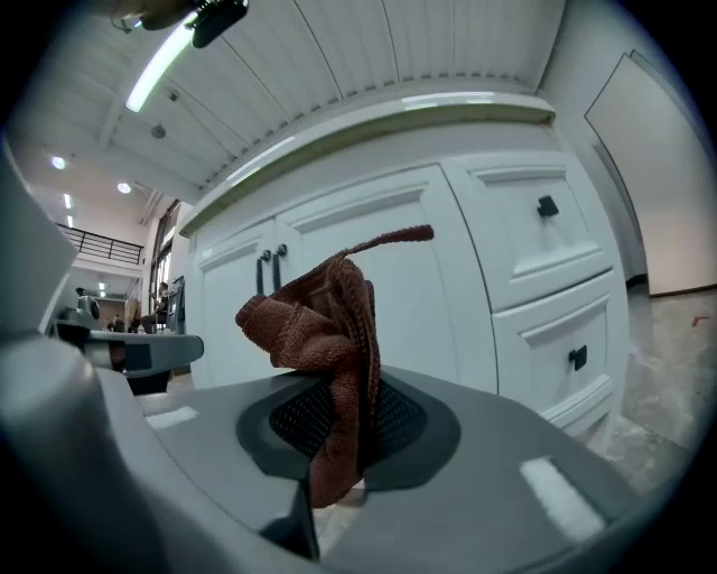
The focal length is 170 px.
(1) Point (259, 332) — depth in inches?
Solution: About 3.3 in from the camera.
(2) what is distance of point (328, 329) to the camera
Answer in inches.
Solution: Somewhere near 3.4 in.
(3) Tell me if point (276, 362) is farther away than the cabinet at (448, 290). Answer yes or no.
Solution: No
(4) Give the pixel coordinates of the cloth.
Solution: (326, 359)
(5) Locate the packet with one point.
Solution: No packet in view, so I can't say.
